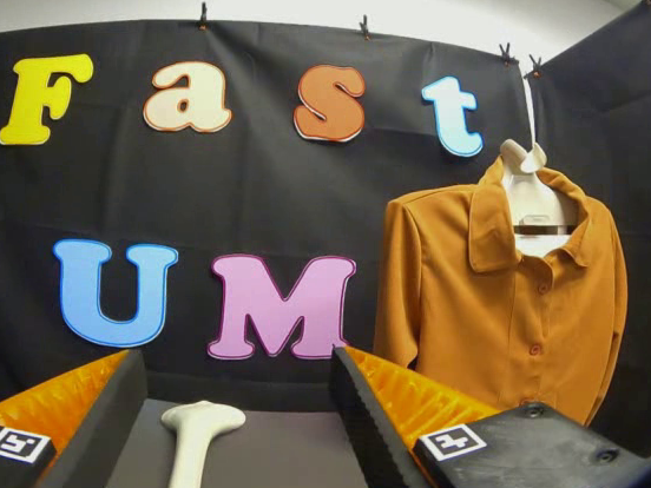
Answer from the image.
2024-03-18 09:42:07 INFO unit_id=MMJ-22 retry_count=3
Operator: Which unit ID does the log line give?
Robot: The log line gives the unit ID as MMJ-22.
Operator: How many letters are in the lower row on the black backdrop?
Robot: Two
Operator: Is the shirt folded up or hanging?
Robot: Hanging up
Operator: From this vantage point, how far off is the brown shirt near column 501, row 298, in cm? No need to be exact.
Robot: 46
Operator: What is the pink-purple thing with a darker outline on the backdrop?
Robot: It is a cutout of the letter M.
